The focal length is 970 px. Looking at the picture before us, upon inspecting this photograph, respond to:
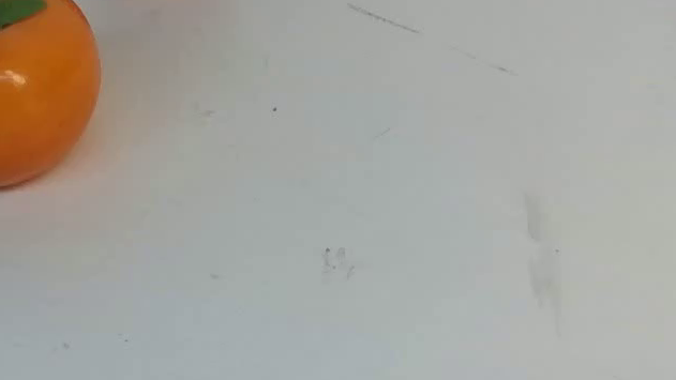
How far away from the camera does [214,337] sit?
0.30m

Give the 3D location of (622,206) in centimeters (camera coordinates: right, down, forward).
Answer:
(9.4, 0.6, 32.9)

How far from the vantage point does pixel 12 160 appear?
1.110ft

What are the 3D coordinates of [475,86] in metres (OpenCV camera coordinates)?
(0.053, -0.040, 0.389)

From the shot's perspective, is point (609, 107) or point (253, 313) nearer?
point (253, 313)

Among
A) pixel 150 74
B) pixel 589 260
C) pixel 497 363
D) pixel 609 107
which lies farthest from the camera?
pixel 150 74

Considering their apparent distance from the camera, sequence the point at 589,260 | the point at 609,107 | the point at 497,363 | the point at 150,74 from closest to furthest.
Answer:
the point at 497,363, the point at 589,260, the point at 609,107, the point at 150,74

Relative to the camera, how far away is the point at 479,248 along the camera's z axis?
1.045 ft

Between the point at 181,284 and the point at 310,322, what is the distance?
0.05 meters

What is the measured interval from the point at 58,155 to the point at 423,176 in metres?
0.13

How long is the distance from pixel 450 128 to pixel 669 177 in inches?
3.07

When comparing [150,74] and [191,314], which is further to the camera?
[150,74]

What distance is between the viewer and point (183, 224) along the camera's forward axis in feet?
1.11

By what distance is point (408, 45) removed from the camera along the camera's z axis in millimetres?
417

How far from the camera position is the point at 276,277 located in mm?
314

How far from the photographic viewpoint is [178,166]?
36.5 centimetres

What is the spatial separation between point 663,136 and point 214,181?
0.16 meters

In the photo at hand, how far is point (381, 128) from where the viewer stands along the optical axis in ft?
1.22

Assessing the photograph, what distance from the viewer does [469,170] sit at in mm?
349

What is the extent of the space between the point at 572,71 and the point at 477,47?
0.04 m

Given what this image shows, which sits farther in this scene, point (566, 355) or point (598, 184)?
point (598, 184)

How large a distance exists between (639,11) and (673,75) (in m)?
0.05

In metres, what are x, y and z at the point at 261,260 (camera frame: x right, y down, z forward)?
(-0.025, 0.023, 0.321)
